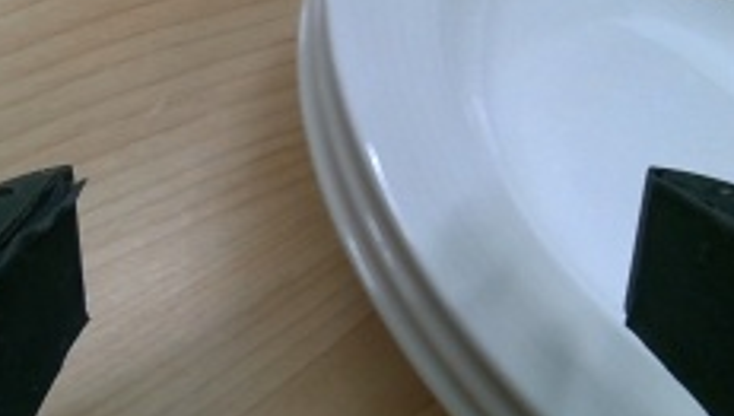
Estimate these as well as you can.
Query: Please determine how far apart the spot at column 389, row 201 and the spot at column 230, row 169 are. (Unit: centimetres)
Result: The 3D distance between the spot at column 389, row 201 and the spot at column 230, row 169 comes to 6 cm.
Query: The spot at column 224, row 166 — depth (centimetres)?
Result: The spot at column 224, row 166 sits 16 cm from the camera.
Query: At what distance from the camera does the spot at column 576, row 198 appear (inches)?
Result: Seen from the camera, the spot at column 576, row 198 lies at a depth of 7 in.
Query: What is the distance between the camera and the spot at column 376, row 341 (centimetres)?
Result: The camera sees the spot at column 376, row 341 at a depth of 16 cm.
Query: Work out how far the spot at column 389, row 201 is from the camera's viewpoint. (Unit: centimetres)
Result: The distance between the lens and the spot at column 389, row 201 is 12 cm.
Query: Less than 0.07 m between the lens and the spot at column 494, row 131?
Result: No.
